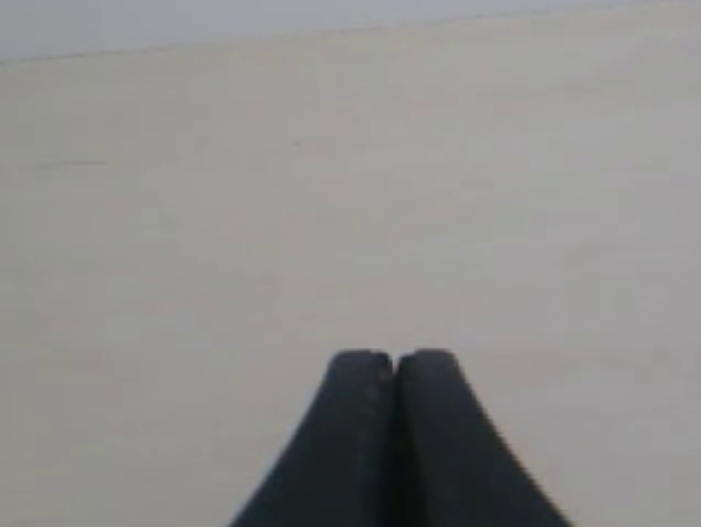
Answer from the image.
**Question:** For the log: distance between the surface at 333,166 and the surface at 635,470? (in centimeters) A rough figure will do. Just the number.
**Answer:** 23

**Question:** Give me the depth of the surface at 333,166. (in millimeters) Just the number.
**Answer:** 544

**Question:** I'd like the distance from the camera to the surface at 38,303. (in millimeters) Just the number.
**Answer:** 461

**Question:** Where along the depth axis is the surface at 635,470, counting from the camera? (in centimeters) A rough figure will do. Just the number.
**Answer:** 37

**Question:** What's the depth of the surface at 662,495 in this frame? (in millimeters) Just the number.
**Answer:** 366

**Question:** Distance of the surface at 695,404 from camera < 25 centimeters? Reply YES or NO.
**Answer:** NO

